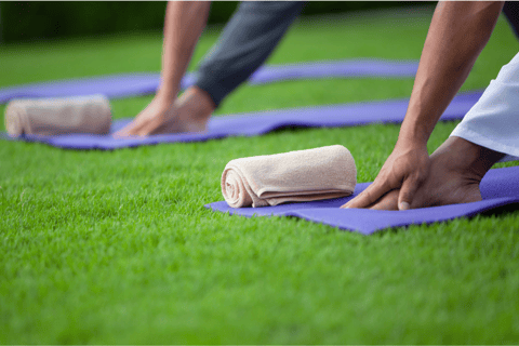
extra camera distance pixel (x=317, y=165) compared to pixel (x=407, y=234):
19.7 cm
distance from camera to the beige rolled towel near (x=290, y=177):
133.9 cm
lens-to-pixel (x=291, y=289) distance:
103.5 cm
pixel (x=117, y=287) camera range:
105.8 cm
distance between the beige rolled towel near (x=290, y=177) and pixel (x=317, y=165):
5.4 cm
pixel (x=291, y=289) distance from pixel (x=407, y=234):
22.4 cm
